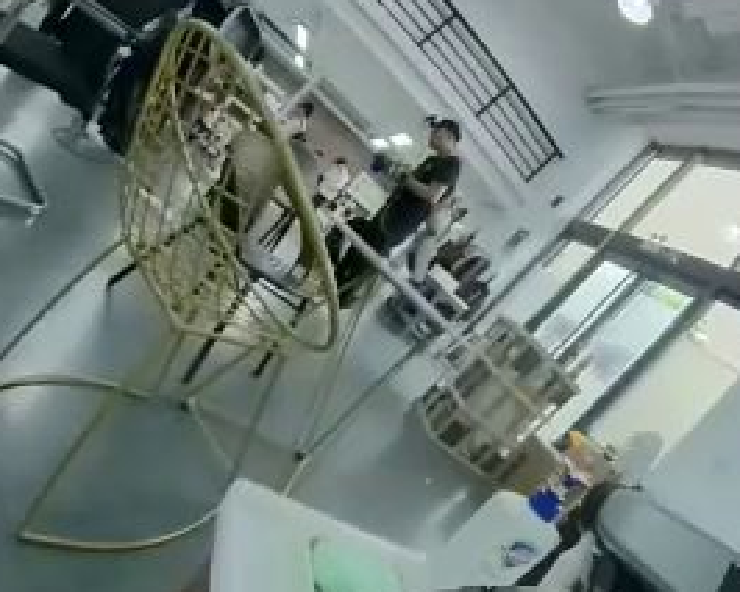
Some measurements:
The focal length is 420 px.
Between the spot at (185, 398) and the spot at (296, 585), the more distant from the lens is the spot at (185, 398).
Between the spot at (223, 434) and the spot at (582, 382), the more distant from the lens is the spot at (582, 382).
Between the spot at (616, 134) and the spot at (112, 535), the more distant from the lens is the spot at (616, 134).
Measured in 3D, the distance from the spot at (112, 535) to the spot at (727, 407) is 3.159 metres.
The distance from the spot at (582, 382) to the spot at (223, 434) is 3.422 metres.
Taking depth into account, the spot at (296, 585) and the spot at (185, 398) are 1.010 metres apart.
